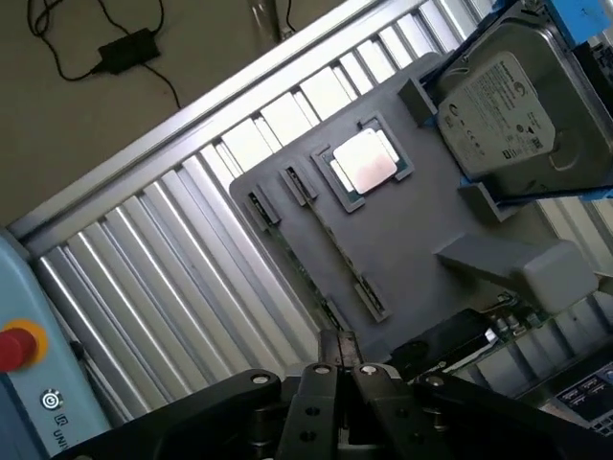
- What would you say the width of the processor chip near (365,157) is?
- Roughly 50 mm.
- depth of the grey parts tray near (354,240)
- Roughly 316 mm.
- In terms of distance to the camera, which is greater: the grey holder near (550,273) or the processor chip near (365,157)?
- The processor chip.
